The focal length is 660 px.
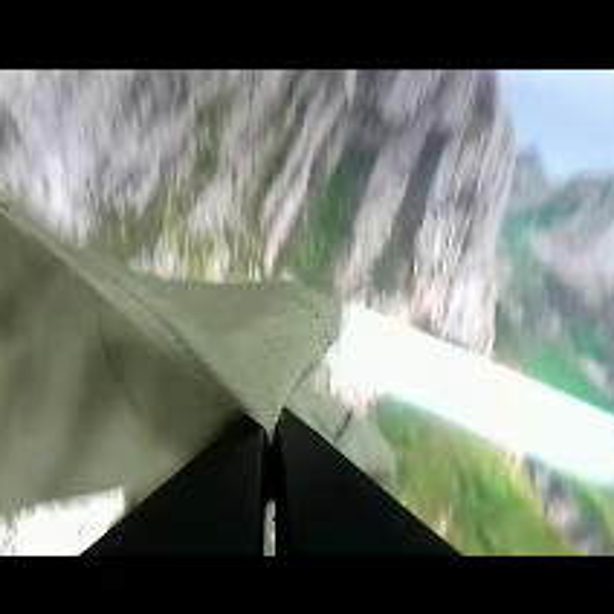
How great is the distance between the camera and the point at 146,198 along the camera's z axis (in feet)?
2.13

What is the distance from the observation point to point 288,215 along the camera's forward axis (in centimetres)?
64.3

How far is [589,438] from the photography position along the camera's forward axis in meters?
0.57

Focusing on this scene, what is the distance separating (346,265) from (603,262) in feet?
0.74

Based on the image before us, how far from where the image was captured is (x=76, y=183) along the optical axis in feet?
2.15

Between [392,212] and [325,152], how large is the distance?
0.308 feet

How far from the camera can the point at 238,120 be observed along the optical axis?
2.244ft

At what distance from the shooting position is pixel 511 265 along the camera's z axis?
24.13 inches

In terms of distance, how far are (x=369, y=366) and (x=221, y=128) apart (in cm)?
28.9

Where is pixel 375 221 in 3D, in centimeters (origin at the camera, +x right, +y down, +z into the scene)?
(6.4, -8.0, 63.8)

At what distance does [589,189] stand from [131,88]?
46.3cm

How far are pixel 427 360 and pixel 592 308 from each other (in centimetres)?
14.8

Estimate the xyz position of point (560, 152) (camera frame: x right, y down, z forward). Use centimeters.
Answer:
(23.9, -14.6, 65.6)

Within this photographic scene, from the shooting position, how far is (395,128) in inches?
26.85

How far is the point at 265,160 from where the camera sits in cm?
66.5

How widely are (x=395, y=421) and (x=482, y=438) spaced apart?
0.245 feet

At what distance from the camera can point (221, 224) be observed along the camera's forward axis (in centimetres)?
64.1

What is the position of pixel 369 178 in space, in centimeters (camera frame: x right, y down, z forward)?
(6.0, -12.5, 65.8)
